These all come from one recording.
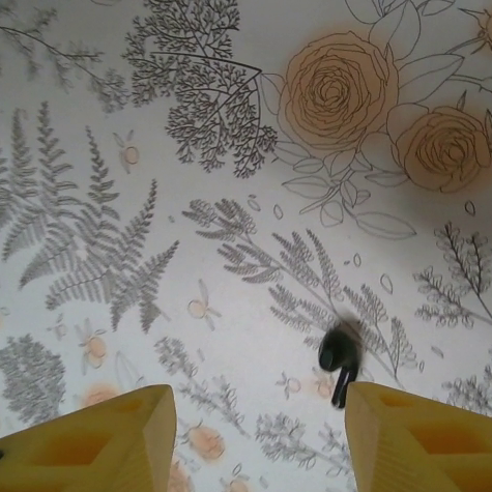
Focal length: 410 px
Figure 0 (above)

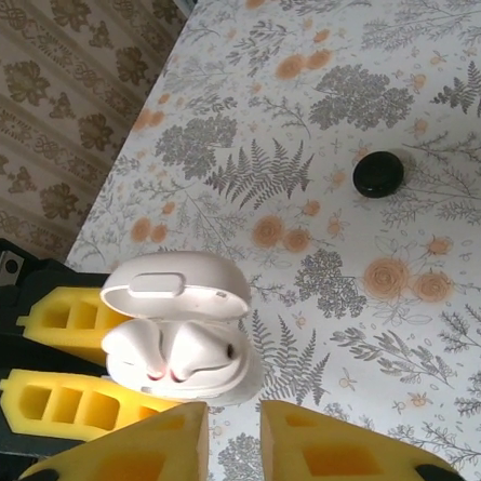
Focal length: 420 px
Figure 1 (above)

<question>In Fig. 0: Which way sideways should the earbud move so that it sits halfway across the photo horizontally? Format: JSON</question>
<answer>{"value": "left"}</answer>
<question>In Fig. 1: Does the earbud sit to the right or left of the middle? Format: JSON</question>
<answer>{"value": "left"}</answer>
